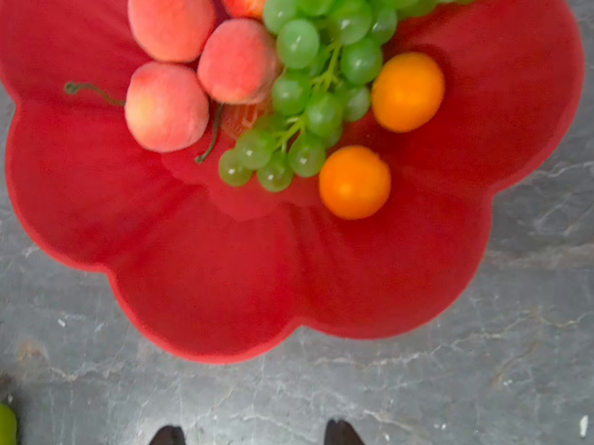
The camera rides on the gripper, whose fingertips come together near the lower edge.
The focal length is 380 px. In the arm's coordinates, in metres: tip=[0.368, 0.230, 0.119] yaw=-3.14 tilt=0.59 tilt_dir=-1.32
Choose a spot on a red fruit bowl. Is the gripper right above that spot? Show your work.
Red fruit bowl: pixel (220, 287)
Going straight down, the gripper lands at: (289, 352)
Offset right in the picture ≈ -0.030 m
Offset up in the picture ≈ 0.032 m
Picture right, in the arm's axes = (cos(yaw), sin(yaw)) = (cos(-3.14), sin(-3.14)) = (-1.000, -0.002)
Picture up, in the arm's axes = (-sin(yaw), cos(yaw)) = (0.002, -1.000)
Move = offset right × picture right + offset up × picture up = -0.030 × (-1.000, -0.002) + 0.032 × (0.002, -1.000) = (0.030, -0.032) m
New position = tip + move = (0.368, 0.230) + (0.030, -0.032) = (0.398, 0.198) m
Length of the move = √(0.030² + (-0.032)²) = 0.044 m
Lined up (within 0.02 m)? 0.044 ≥ 0.02, so no
